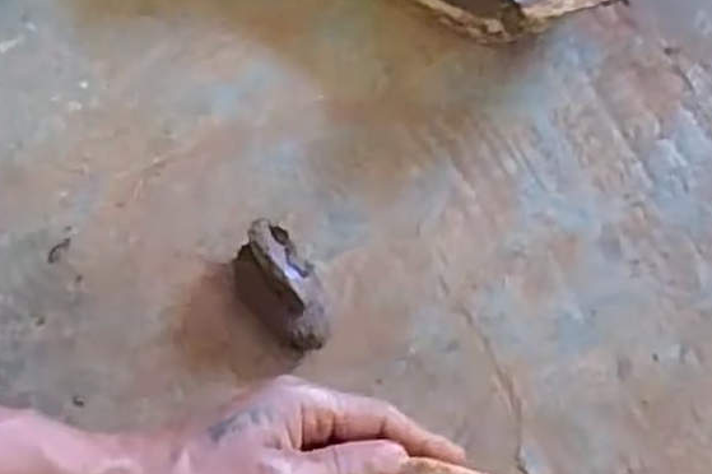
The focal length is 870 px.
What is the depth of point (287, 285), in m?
0.463
